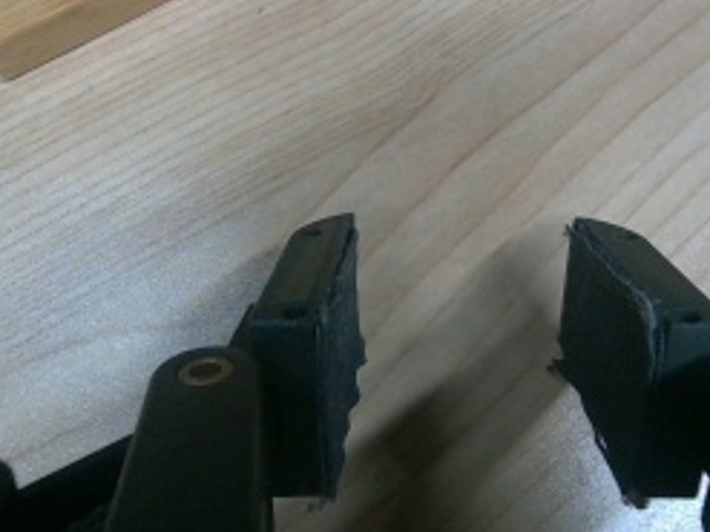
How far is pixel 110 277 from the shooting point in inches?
4.45

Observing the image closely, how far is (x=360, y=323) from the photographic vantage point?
10.9 cm

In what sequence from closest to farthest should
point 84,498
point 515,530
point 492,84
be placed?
1. point 84,498
2. point 515,530
3. point 492,84

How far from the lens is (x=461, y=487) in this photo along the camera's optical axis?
100 millimetres

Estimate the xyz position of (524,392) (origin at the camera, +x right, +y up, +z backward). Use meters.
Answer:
(0.029, -0.021, -0.104)

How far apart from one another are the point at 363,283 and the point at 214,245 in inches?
1.09

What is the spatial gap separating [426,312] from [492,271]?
14 millimetres

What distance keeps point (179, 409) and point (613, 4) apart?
117 millimetres

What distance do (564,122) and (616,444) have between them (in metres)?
0.066

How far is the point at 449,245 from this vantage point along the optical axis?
0.112 meters

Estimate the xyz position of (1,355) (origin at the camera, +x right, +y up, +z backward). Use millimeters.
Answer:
(-59, -15, -110)

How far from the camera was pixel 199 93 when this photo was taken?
12.3 centimetres

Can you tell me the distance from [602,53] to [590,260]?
0.201 feet

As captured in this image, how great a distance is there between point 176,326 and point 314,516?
1.54 inches

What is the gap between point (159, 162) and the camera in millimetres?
119

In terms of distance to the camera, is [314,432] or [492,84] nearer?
[314,432]

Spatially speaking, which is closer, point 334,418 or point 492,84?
point 334,418

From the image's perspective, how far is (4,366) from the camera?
0.359 ft

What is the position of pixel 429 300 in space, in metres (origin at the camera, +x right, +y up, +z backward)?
(0.013, -0.006, -0.109)

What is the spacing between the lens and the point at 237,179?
0.117m

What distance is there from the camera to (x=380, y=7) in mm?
127

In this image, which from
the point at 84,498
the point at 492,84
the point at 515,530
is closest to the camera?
the point at 84,498

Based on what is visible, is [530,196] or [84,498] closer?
[84,498]
